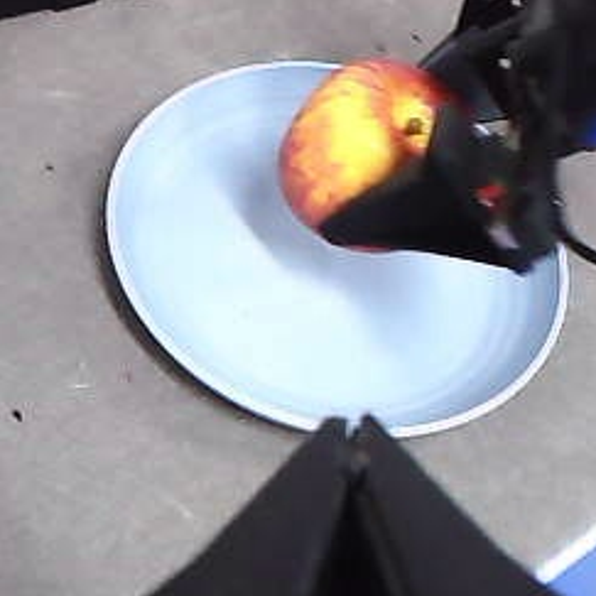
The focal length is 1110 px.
| estimated depth of the plate at (307,329) | 45.5cm |
| the apple z distance from camera | 41.2cm |
| the apple longest dimension | 7.2cm |
